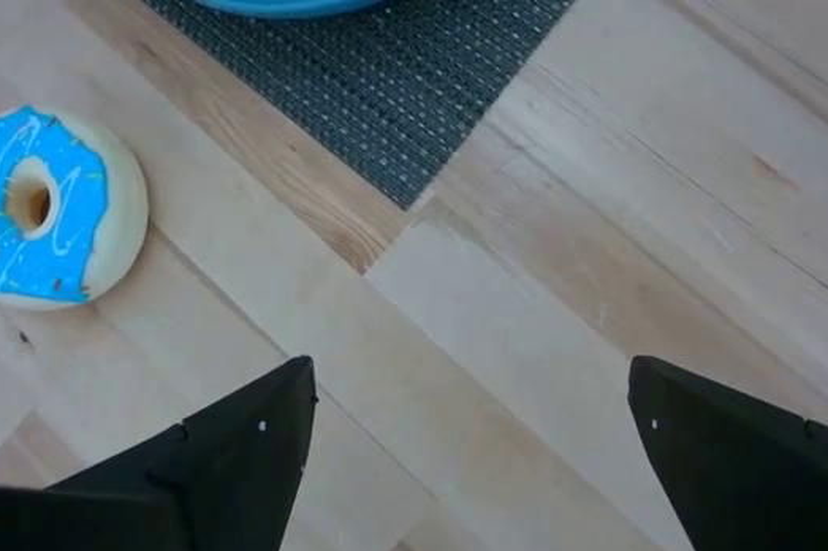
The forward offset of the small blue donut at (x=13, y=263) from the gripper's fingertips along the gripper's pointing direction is 9 cm.
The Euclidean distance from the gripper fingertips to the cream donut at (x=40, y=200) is 20 cm.
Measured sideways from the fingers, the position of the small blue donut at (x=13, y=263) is 17 cm left.
